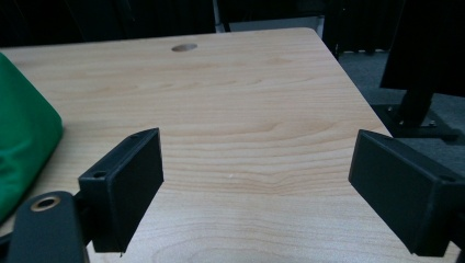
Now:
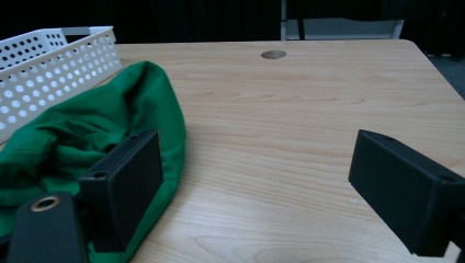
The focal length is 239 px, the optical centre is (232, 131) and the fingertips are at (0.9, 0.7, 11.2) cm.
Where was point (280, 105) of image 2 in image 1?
[177, 93]
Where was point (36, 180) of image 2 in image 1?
out of view
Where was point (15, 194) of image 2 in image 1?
out of view
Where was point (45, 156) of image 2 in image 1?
out of view
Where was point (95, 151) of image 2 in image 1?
out of view
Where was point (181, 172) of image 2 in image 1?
[38, 173]
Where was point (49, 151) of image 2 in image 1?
out of view
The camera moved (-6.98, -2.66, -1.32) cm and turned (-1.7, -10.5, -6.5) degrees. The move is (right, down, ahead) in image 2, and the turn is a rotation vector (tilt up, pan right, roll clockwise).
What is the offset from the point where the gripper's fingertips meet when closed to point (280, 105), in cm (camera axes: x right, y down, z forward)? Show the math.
Same point in image 1: (177, 93)
Lens distortion: small
Corrected for the turn = (177, 93) rotated by (1.7, 10.5, 6.5) degrees = (226, 83)
Disparity in x = 226 − 280 = -54 px
Pixels from centre = 226 − 232 = -6 px
Depth = (focal length × move right − pixels from centre × move ahead) / disparity = (239 × (-6.98) − (-6) × (-1.32)) / (-54) = (-1668.22 − 7.92) / (-54) = -1676.14 / (-54) = 31.0 cm
Right of the camera = (x − centre x) × depth / focal length = (280 − 232) × 31.0 / 239 = 6.2 cm
Down from the camera = (y − centre y) × depth / focal length = (105 − 131) × 31.0 / 239 = -3.4 cm
From the fingertips = (right, down, depth) − fingertips = (6.2, -3.4, 31.0) − (0.9, 0.7, 11.2) = (5.3, -4.1, 19.8) cm
Is that point where the fingertips would close? no
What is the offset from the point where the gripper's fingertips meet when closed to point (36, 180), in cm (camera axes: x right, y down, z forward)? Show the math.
Same point in image 1: out of view, so can't triangulate
Estimated depth ≈ 16.2 cm
Right of the camera = (x − centre x) × depth / focal length = (36 − 232) × 16.2 / 239 = -13.3 cm
Down from the camera = (y − centre y) × depth / focal length = (180 − 131) × 16.2 / 239 = 3.3 cm
From the fingertips = (right, down, depth) − fingertips = (-13.3, 3.3, 16.2) − (0.9, 0.7, 11.2) = (-14.2, 2.6, 5.0) cm
Is that point where the fingertips would close? no
